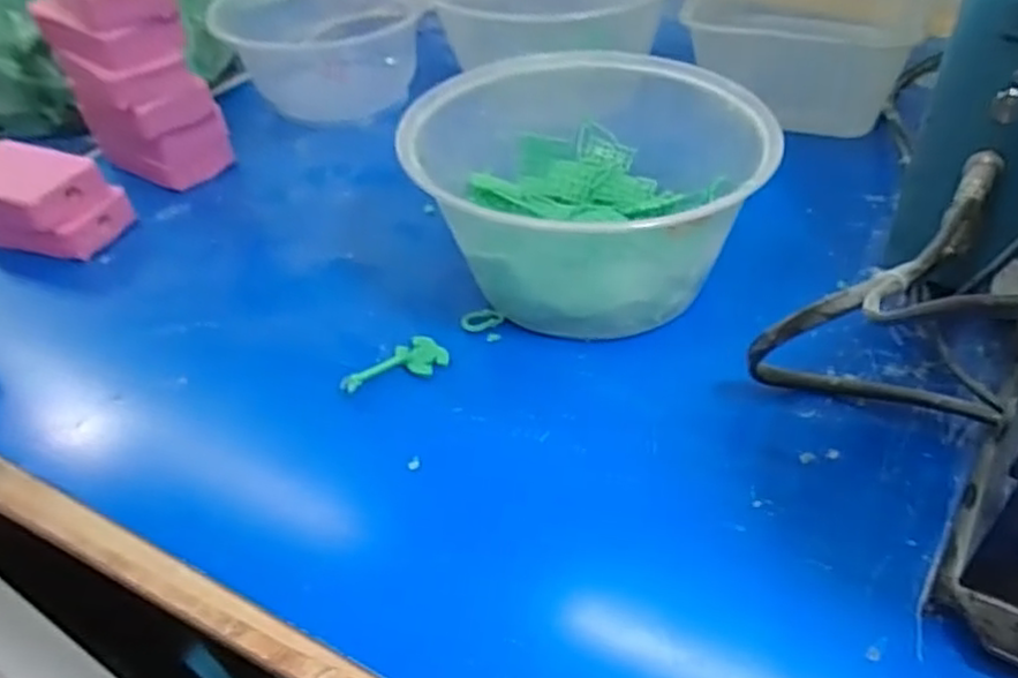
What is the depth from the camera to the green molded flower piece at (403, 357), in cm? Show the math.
Edge pixels: (345, 393), (437, 342)
True size across the line of sight ≈ 4.7 cm
Size in pixels = √((437 - 345)² + (393 - 342)²) = 105 px
Focal length ≈ 760 px
Depth = focal length · true size / size in pixels = 760 · 4.7 / 105 = 34.0 cm
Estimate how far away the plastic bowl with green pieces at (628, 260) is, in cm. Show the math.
Edge pixels: (394, 147), (785, 147)
True size across the line of sight ≈ 19.5 cm
Size in pixels = 785 - 394 = 391 px
Depth = focal length · true size / size in pixels = 760 · 19.5 / 391 = 37.9 cm
